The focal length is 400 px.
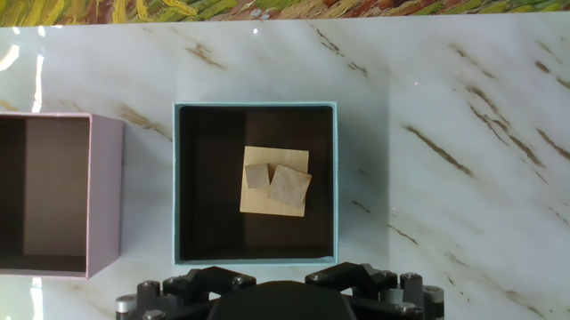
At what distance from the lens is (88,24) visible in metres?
0.418

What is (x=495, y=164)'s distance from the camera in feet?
1.394

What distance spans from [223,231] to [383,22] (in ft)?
0.903

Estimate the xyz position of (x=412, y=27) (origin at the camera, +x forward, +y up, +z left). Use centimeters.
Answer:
(42.4, 13.6, -13.1)

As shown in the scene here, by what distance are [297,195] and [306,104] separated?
0.270ft

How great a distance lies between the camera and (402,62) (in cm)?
42.4

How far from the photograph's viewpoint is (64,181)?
0.415 m

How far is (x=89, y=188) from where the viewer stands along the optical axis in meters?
0.346

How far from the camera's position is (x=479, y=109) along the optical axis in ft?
1.394

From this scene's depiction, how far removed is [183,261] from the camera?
0.357m

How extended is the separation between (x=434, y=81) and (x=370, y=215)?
6.14 inches

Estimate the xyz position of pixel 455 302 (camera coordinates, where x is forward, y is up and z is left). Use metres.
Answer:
(0.424, -0.154, -0.176)

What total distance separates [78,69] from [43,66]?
3.7cm

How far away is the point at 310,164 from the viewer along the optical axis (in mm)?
419

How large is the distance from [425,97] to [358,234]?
16.0 cm

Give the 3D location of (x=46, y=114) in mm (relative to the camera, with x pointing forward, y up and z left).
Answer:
(353, 37, 210)

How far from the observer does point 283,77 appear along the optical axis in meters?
0.421

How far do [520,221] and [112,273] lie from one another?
0.429 meters
